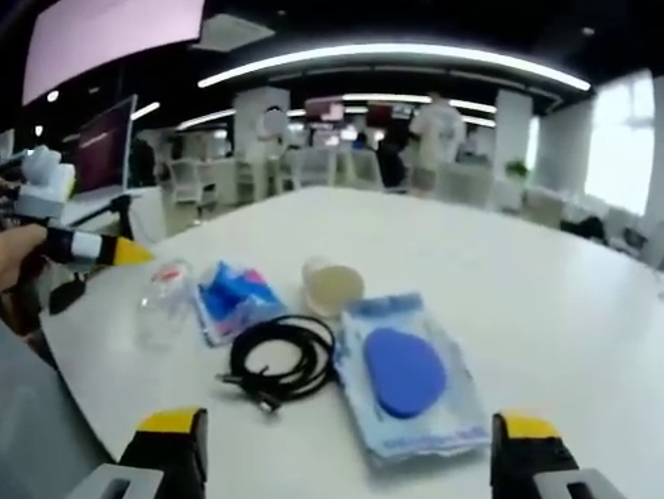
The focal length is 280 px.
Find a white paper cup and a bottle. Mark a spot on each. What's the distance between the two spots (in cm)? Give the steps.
White paper cup: at (333, 286), depth ≈ 32.8 cm
Bottle: at (166, 306), depth ≈ 35.3 cm
Gap across the image ≈ 25.3 cm
Depth gap = 35.3 − 32.8 = 2.5 cm
Total distance = √(gap across the image² + depth gap²) = √(25.3² + 2.5²) = 25.4 cm
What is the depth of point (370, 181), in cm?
237.8
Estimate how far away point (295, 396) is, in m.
0.232
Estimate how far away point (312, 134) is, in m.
3.253
